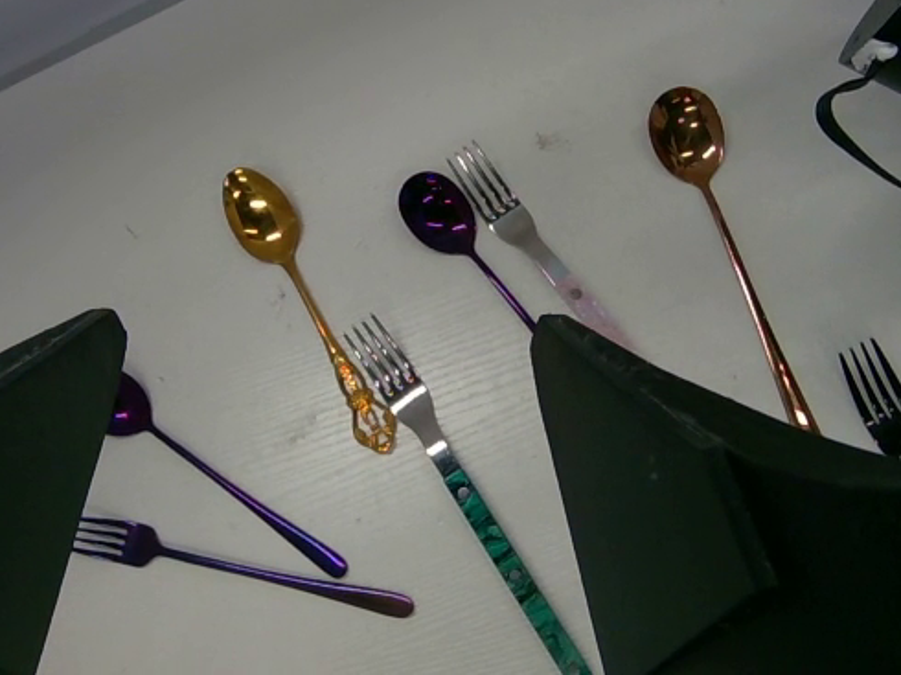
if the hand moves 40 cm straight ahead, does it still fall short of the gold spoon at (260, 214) no
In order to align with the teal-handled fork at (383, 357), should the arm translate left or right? I'd say right.
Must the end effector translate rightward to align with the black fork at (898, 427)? yes
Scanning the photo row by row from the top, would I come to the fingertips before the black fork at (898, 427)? Yes.
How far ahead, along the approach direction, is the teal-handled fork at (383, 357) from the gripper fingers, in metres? 0.136 m along the approach axis.
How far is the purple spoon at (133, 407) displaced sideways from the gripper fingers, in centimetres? Probably 13.2 cm to the left.
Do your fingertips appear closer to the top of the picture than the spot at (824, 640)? Yes.
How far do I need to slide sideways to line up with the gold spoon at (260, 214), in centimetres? 5.5 cm to the left, roughly.
